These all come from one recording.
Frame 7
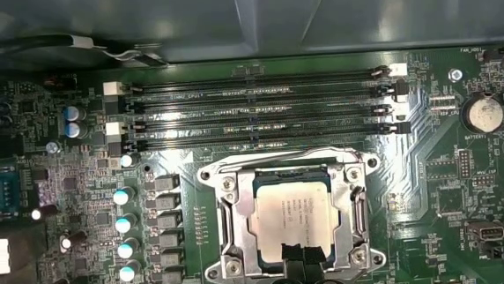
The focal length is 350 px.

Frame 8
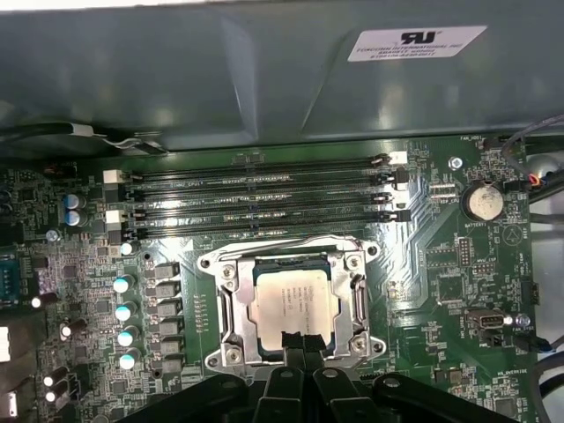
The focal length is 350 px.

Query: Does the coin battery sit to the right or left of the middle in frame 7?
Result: Right
